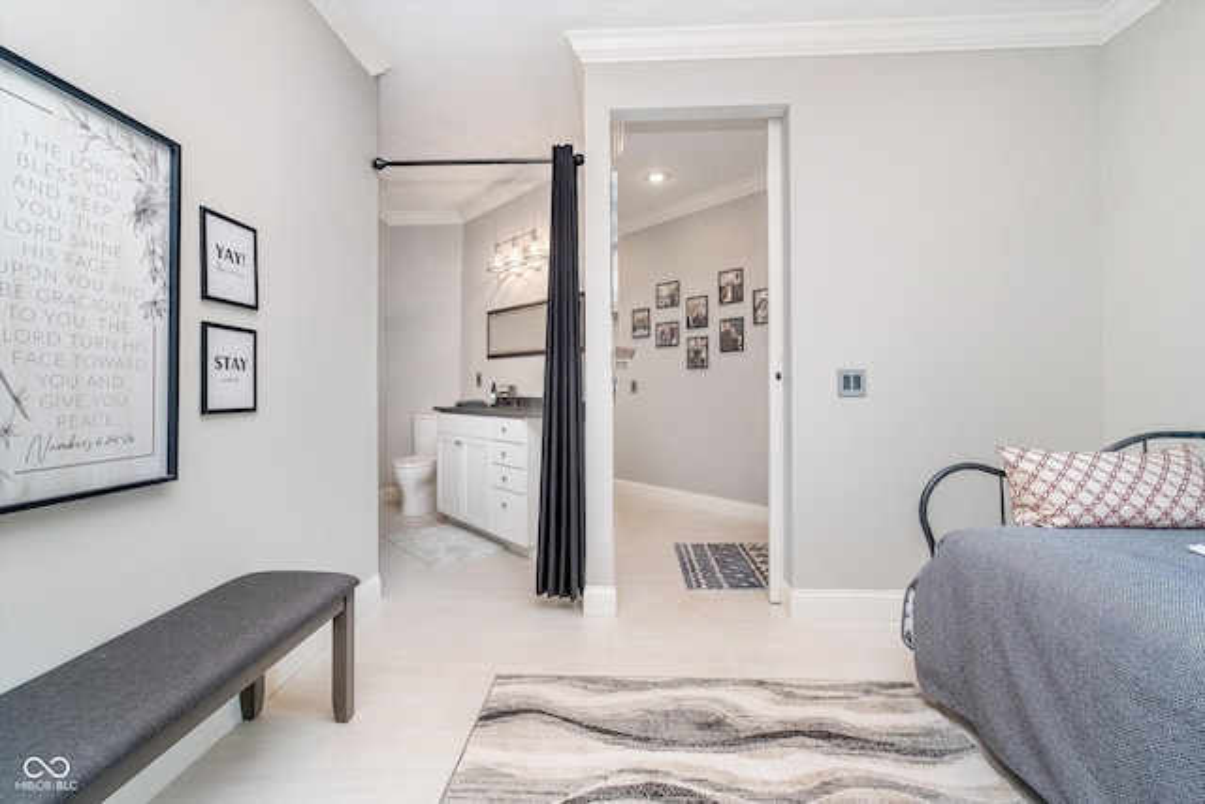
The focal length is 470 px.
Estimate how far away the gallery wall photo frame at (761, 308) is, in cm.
376.2
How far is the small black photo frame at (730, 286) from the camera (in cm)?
395.6
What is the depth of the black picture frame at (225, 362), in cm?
146.1
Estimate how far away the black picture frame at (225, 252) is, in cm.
146.8
